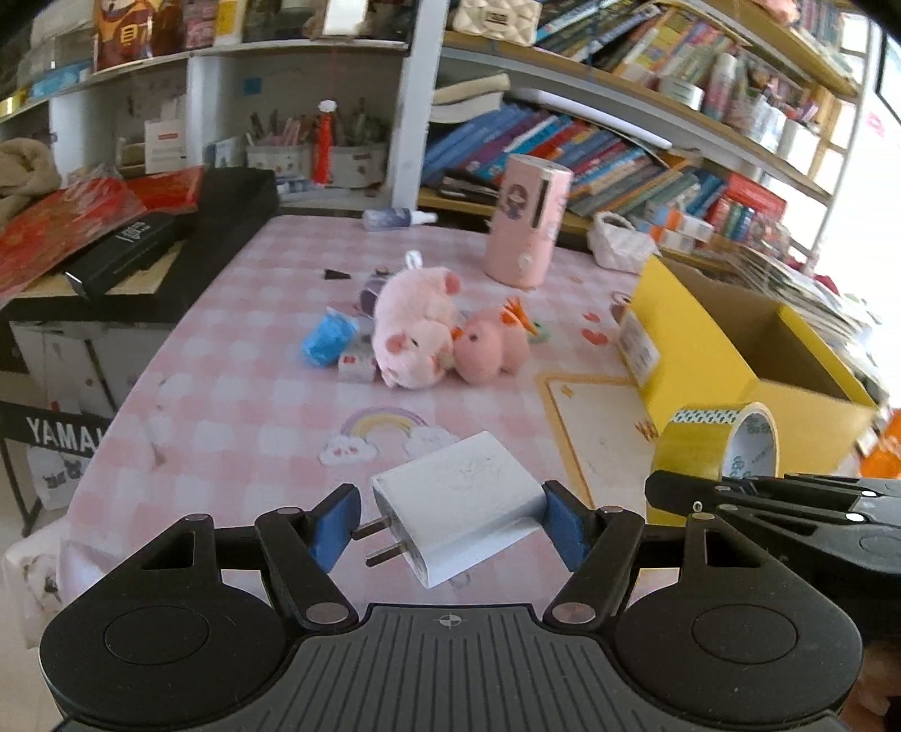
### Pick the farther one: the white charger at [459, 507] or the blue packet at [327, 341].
I think the blue packet.

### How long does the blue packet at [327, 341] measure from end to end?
Probably 4.9 centimetres.

